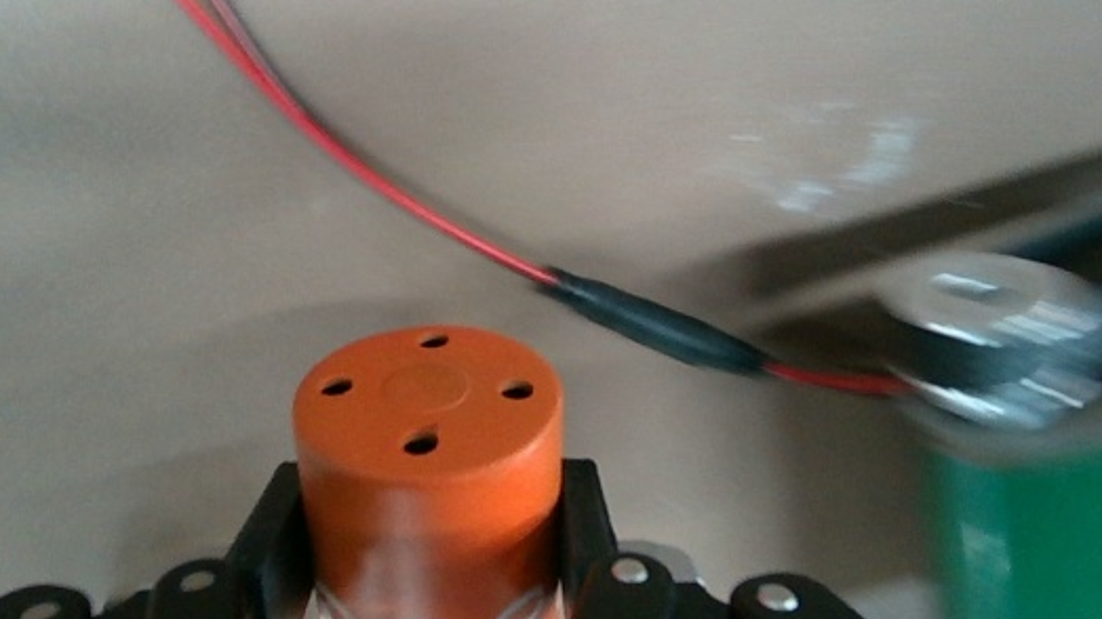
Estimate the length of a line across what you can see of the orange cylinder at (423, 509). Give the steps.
Physical size ≈ 4.0 cm
Edges: (306, 509), (553, 509)
Size in the image = 553 - 306 = 247 px
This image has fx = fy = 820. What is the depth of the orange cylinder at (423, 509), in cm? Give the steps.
Distance from the camera = focal length * physical size / size in the image = 820 * 4.0 / 247 = 13.3 cm
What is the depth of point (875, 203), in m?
0.195
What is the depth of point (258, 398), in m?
0.199
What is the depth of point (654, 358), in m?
0.204
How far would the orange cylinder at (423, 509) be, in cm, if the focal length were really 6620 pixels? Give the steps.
Distance from the camera = focal length * physical size / size in the image = 6620 * 4.0 / 247 = 107.2 cm
